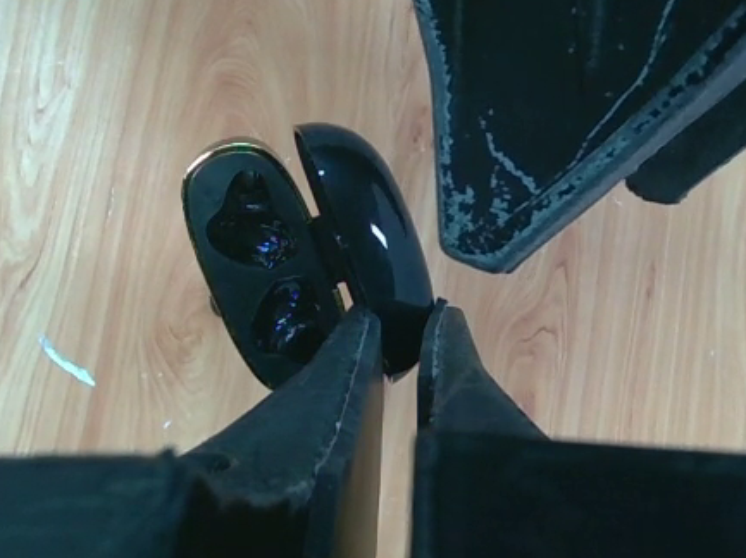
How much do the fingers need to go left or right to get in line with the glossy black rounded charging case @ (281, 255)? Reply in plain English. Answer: Around 2.2cm left.
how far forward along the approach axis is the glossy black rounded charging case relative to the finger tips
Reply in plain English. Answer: 0.9cm in the pointing direction.
